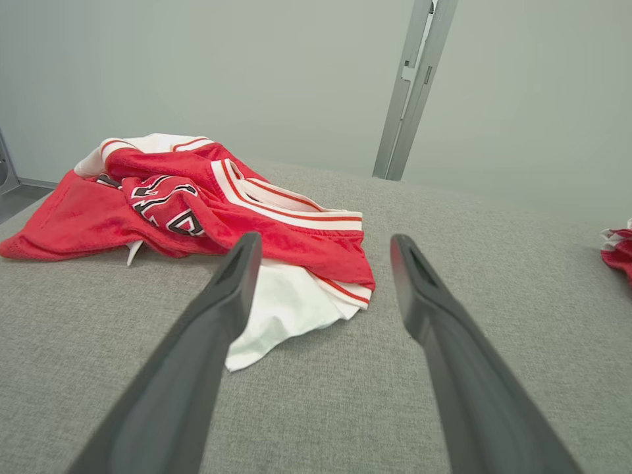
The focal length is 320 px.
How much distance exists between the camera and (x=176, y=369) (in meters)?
0.063

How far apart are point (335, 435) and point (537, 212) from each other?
1.404 ft

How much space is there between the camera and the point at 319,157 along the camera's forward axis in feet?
2.557

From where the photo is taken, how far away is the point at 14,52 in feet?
2.287

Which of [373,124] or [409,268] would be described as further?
[373,124]

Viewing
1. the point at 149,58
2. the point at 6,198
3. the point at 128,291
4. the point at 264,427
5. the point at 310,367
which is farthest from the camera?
the point at 6,198

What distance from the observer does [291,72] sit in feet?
2.217

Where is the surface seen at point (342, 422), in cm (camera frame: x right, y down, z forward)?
(1.5, 10.7, 18.6)

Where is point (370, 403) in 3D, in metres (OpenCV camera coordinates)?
(0.033, 0.101, 0.196)

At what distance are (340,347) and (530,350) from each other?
0.145 meters

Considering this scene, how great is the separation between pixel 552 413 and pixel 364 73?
0.654 metres

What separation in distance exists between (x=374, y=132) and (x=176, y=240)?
59.5cm

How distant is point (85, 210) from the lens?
0.283 metres

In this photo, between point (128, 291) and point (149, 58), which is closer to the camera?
point (128, 291)

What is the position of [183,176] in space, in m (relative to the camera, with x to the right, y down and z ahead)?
(-0.122, -0.057, 0.294)

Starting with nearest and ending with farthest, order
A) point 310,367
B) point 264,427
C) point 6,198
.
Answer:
point 264,427 → point 310,367 → point 6,198

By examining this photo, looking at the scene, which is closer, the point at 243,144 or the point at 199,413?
the point at 199,413

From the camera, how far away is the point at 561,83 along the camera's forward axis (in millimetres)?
636

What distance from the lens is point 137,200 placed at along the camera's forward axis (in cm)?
25.5

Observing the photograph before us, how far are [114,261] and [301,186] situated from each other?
223 millimetres

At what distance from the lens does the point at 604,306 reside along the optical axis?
0.286 metres

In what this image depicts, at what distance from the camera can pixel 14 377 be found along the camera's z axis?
0.180 metres

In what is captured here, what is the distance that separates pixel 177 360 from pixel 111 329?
0.613ft
